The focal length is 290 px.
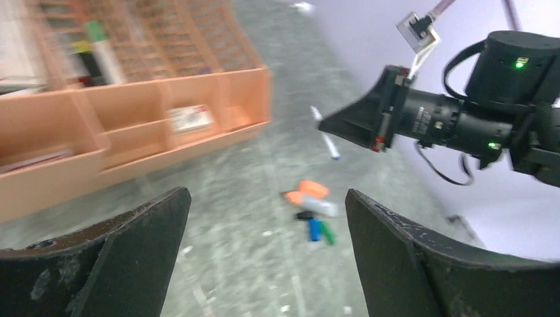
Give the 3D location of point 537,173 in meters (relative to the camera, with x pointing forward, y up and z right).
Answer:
(0.277, -0.014, 0.249)

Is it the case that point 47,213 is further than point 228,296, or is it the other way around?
point 228,296

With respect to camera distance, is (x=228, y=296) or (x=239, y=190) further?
(x=239, y=190)

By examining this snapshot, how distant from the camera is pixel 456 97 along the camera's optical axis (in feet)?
1.03

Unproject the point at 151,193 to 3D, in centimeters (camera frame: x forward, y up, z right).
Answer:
(33.0, -4.0, -14.8)

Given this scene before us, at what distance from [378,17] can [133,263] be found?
0.81m

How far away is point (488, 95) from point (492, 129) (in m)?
0.04

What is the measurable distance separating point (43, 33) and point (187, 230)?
23.8cm

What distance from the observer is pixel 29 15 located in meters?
0.27

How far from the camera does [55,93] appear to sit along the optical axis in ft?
0.77

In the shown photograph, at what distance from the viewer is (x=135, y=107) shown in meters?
0.31

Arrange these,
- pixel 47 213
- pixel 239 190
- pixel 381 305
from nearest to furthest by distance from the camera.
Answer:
pixel 381 305 < pixel 47 213 < pixel 239 190

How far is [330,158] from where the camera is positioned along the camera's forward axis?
1.810 ft

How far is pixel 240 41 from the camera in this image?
0.43m

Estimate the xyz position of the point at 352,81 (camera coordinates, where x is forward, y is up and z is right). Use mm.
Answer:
(760, 202, 190)

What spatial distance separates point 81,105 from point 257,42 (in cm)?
42.6

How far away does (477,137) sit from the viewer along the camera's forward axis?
0.30 m

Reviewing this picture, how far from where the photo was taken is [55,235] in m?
0.26

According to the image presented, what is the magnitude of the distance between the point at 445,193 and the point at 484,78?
0.55 meters

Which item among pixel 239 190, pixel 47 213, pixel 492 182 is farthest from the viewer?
pixel 492 182

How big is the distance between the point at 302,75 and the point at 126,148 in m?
0.43

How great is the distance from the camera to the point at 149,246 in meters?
0.10

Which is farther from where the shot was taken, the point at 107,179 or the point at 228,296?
the point at 228,296
